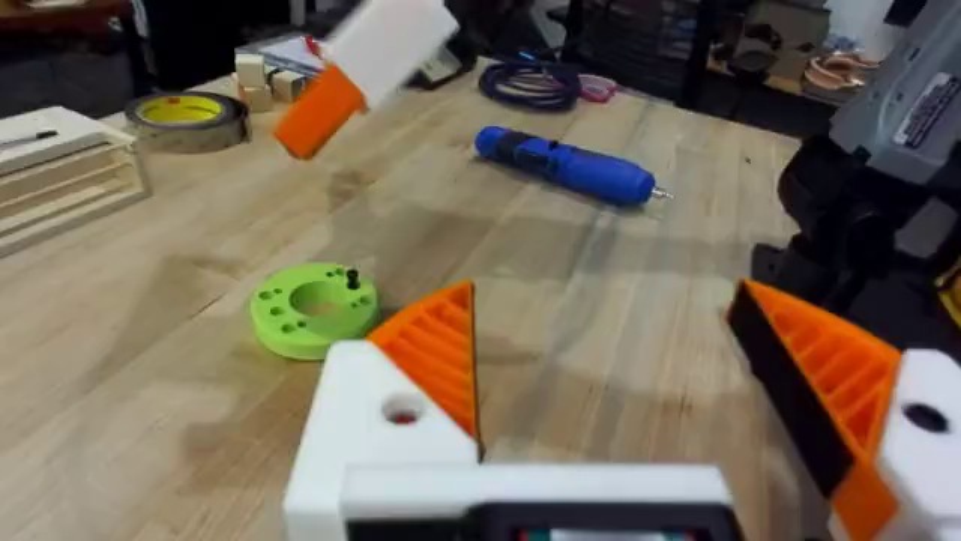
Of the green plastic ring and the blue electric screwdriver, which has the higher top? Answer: blue electric screwdriver
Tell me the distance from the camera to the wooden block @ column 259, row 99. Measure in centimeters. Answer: 65.8
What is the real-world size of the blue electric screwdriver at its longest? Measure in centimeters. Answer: 22.7
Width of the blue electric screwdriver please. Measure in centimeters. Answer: 4.3
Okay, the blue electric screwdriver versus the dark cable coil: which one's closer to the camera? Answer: blue electric screwdriver
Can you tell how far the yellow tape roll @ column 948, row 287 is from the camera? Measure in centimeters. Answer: 131.4
